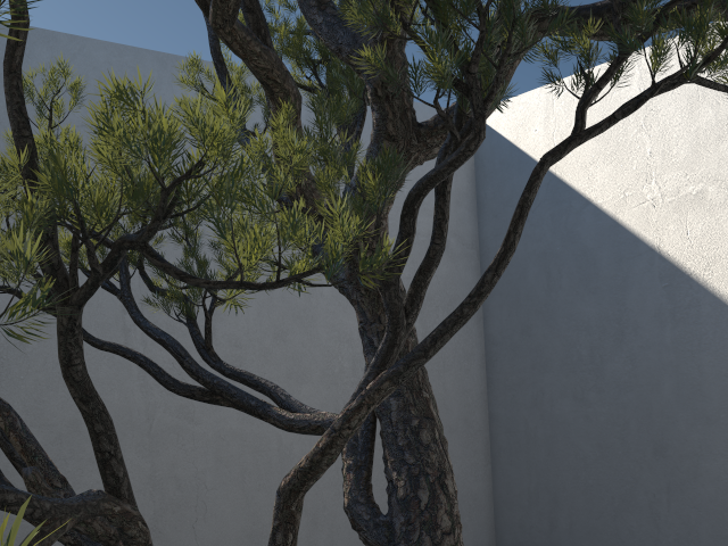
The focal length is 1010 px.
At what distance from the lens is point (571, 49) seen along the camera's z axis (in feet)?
4.80

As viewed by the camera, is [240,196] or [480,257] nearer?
[240,196]

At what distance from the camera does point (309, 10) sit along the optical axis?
1.99 metres

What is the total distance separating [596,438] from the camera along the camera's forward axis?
554cm

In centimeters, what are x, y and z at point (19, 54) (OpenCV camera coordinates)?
(-36, -23, 109)

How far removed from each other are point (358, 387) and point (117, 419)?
134 inches

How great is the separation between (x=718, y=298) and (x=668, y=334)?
0.34 meters

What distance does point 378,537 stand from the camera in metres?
1.94

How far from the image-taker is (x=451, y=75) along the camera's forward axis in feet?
4.61

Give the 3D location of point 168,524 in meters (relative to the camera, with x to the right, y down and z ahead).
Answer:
(-0.95, 1.22, 4.78)

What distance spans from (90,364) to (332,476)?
4.90 ft

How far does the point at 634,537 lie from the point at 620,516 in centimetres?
14

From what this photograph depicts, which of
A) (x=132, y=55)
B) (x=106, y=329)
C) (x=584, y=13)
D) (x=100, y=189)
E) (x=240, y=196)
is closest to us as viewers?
(x=240, y=196)

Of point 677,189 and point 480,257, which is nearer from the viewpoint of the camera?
point 677,189

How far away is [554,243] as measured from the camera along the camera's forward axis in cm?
586

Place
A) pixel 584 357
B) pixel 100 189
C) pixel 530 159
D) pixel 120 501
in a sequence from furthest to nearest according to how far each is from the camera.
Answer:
pixel 530 159 → pixel 584 357 → pixel 120 501 → pixel 100 189

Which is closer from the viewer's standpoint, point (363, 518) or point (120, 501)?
point (120, 501)

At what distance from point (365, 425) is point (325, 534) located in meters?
3.43

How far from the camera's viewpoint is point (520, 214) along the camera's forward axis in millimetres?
1455

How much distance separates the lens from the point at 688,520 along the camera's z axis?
199 inches

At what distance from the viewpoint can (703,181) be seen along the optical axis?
5.12 m

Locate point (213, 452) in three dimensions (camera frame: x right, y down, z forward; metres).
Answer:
(-0.76, 0.90, 4.99)

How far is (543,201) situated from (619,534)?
1.95 m
